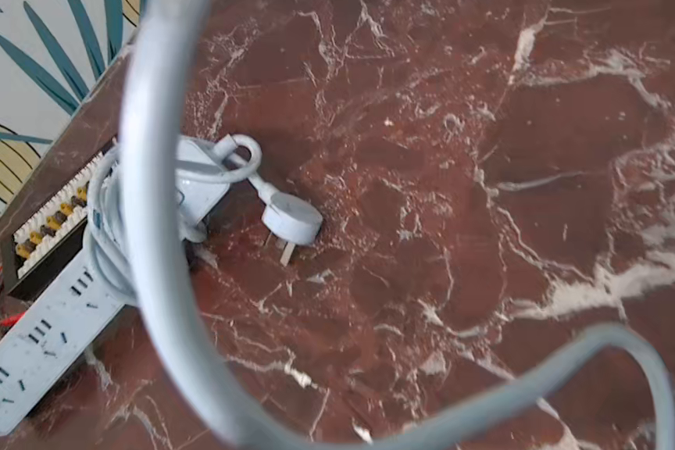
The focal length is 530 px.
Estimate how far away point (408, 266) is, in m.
0.310
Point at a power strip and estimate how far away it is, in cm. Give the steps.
Location: (76, 307)
Opposite edges: (15, 323), (67, 368)
Size in pixels = √((67 - 15)² + (368 - 323)²) = 69 px
Physical size ≈ 4.4 cm
Depth = focal length × physical size / size in pixels = 530 × 4.4 / 69 = 33.8 cm
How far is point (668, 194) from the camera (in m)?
0.267
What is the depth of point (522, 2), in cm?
37.3
